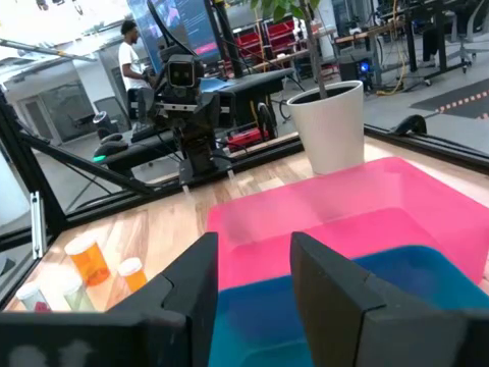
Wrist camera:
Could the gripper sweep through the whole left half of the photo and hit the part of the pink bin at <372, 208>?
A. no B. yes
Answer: A
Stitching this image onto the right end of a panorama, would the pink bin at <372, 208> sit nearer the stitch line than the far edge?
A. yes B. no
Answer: B
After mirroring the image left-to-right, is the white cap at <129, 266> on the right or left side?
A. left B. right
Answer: B
